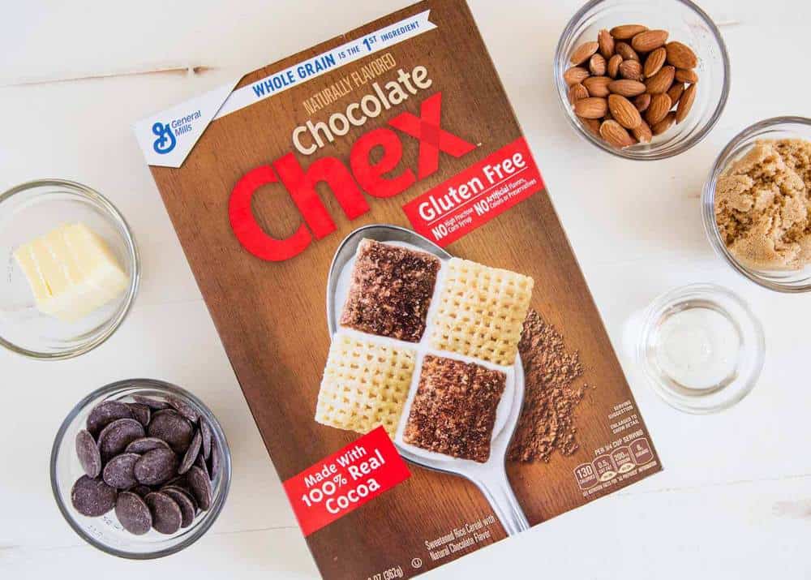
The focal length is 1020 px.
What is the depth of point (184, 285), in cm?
61.0
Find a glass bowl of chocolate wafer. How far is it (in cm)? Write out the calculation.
Location: (141, 468)
Edges: (50, 470), (230, 468)
Span in pixels = sqrt((230 - 50)^2 + (470 - 468)^2) = 180 px
Physical span: about 10.2 cm
Distance from the camera = focal length * physical span / span in pixels = 1020 * 10.2 / 180 = 57.8 cm
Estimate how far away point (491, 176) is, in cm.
57.2
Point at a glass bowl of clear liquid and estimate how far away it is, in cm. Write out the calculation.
Location: (701, 347)
Edges: (672, 290), (729, 406)
Span in pixels = sqrt((729 - 672)^2 + (406 - 290)^2) = 129 px
Physical span: about 8.0 cm
Distance from the camera = focal length * physical span / span in pixels = 1020 * 8.0 / 129 = 63.3 cm
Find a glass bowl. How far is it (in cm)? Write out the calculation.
Location: (109, 522)
Edges: (96, 390), (164, 554)
Span in pixels = sqrt((164 - 96)^2 + (554 - 390)^2) = 178 px
Physical span: about 10.1 cm
Distance from the camera = focal length * physical span / span in pixels = 1020 * 10.1 / 178 = 57.9 cm
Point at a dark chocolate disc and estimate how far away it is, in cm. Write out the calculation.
Location: (88, 453)
Edges: (82, 429), (95, 476)
Span in pixels = sqrt((95 - 82)^2 + (476 - 429)^2) = 49 px
Physical span: about 2.7 cm
Distance from the camera = focal length * physical span / span in pixels = 1020 * 2.7 / 49 = 56.2 cm
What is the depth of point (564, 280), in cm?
57.4
